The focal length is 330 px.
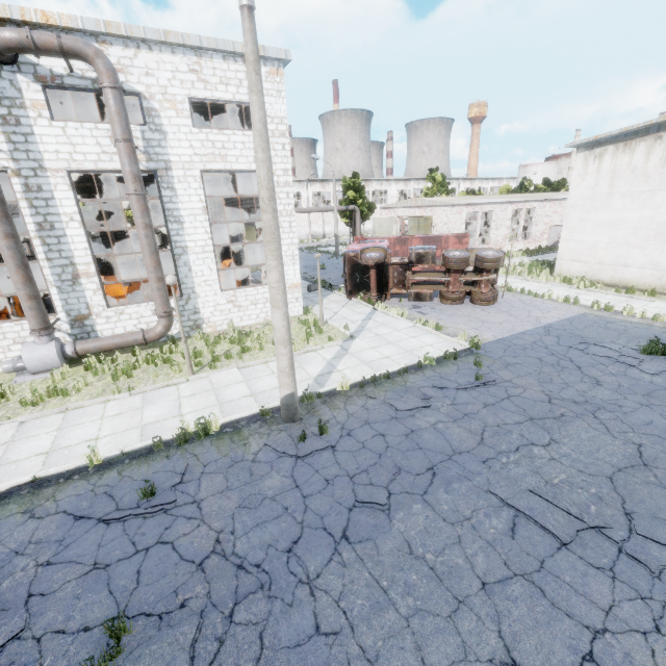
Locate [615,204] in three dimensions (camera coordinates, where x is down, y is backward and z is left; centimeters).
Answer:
(-728, -1886, -1600)

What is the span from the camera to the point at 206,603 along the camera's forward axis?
477 centimetres

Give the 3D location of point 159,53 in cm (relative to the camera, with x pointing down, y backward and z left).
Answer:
(-1009, -1203, 626)

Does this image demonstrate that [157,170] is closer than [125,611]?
No

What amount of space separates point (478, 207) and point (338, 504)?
3145 centimetres

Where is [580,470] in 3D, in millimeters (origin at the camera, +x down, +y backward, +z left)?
(2788, -6734, -4998)

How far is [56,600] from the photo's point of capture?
489 centimetres

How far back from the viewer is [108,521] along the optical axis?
20.1ft

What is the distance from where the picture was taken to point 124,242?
93.1ft

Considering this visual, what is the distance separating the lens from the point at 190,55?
1245 cm

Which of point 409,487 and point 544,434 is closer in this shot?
point 409,487

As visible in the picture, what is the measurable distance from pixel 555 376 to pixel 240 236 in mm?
23490

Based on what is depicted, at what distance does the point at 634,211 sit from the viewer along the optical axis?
18.2m

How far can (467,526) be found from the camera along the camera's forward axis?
5707 millimetres

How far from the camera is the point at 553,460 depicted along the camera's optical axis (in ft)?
23.1

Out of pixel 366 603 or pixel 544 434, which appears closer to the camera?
pixel 366 603

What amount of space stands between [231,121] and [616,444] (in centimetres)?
2405

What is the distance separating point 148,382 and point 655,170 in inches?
1008

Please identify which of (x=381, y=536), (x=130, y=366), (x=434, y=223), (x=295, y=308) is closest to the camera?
(x=381, y=536)

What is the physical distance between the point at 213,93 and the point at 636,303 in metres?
21.8

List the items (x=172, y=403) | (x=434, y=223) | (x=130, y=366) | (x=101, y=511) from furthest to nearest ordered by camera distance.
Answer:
(x=434, y=223)
(x=130, y=366)
(x=172, y=403)
(x=101, y=511)

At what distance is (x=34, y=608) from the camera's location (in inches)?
190

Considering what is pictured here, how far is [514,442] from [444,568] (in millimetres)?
3685
